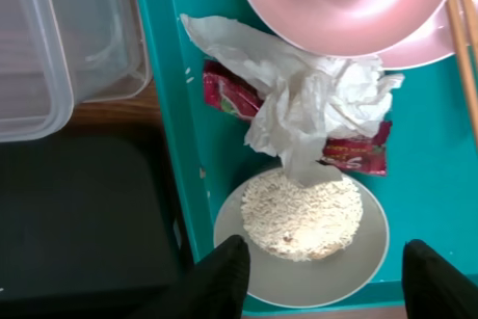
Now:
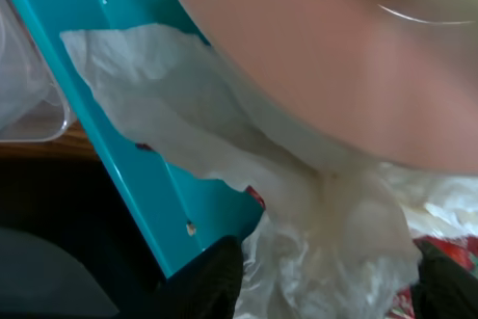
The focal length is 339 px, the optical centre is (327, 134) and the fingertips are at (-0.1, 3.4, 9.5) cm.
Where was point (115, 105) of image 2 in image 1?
[200, 44]
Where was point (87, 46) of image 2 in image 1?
[189, 21]
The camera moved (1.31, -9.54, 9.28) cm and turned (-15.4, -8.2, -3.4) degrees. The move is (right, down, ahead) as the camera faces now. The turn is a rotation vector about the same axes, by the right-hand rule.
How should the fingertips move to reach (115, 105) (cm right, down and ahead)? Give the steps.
Match in image 1: (200, 44)
Lens distortion: small
With the camera's turn undone = (200, 44) rotated by (15.4, 8.2, 3.4) degrees = (250, -64)
Parallax in y = -64 - 105 = -169 px
Pixels from centre = -64 - 134 = -198 px
Depth = (focal length * move down - pixels from centre * move ahead) / parallax = (339 * (-9.54) - (-198) * 9.28) / (-169) = (-3234.06 - (-1837.44)) / (-169) = -1396.62 / (-169) = 8.3 cm
Right of the camera = (x - centre x) * depth / focal length = (115 - 327) * 8.3 / 339 = -5.2 cm
Down from the camera = (y - centre y) * depth / focal length = (105 - 134) * 8.3 / 339 = -0.7 cm
From the fingertips = (right, down, depth) - fingertips = (-5.2, -0.7, 8.3) - (-0.1, 3.4, 9.5) = (-5.1, -4.1, -1.2) cm
Would the fingertips close on that exact spot? no
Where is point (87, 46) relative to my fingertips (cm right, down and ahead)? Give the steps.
Match in image 1: (189, 21)
Lens distortion: small
With the camera's turn undone = (189, 21) rotated by (15.4, 8.2, 3.4) degrees = (238, -92)
Parallax in x = 238 - 87 = 151 px
Pixels from centre = 238 - 327 = -89 px
Depth = (focal length * move right - pixels from centre * move ahead) / parallax = (339 * 1.31 - (-89) * 9.28) / 151 = (444.09 - (-825.92)) / 151 = 1270.01 / 151 = 8.4 cm
Right of the camera = (x - centre x) * depth / focal length = (87 - 327) * 8.4 / 339 = -5.9 cm
Down from the camera = (y - centre y) * depth / focal length = (46 - 134) * 8.4 / 339 = -2.2 cm
From the fingertips = (right, down, depth) - fingertips = (-5.9, -2.2, 8.4) - (-0.1, 3.4, 9.5) = (-5.8, -5.6, -1.1) cm
Would the fingertips close on that exact spot? no
